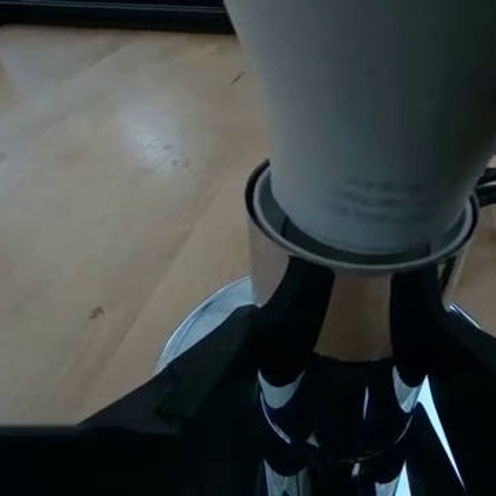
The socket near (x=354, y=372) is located 2.3 cm from the end effector's fingertips.
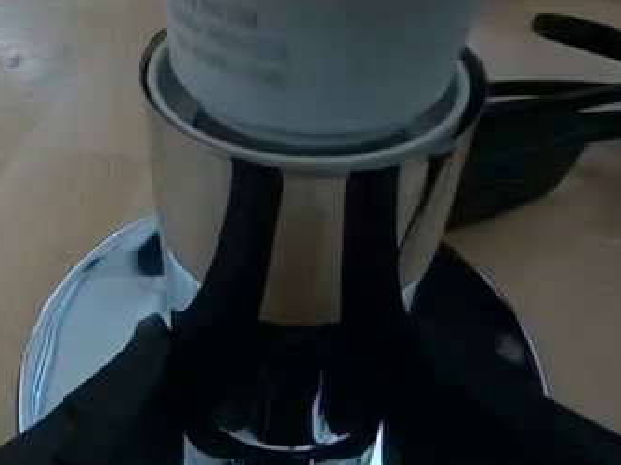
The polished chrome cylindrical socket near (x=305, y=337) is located 3.0 cm from the end effector's fingertips.
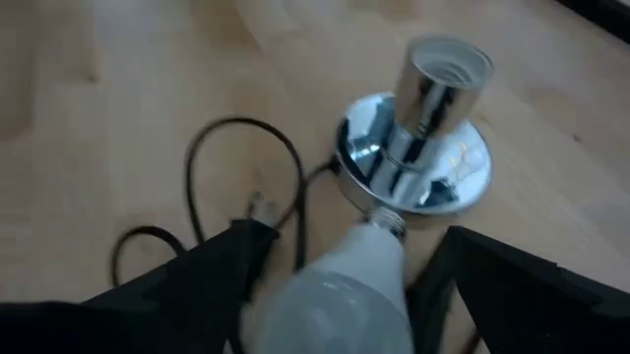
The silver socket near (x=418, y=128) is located 8.7 cm from the end effector's fingertips.
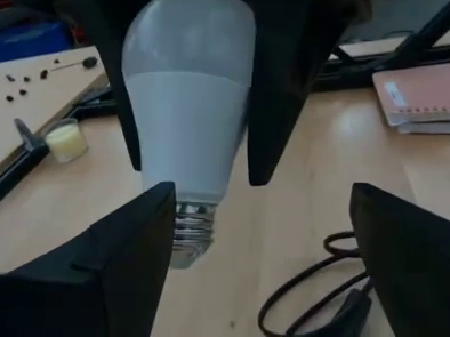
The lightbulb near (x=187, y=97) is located 4.5 cm from the end effector's fingertips.
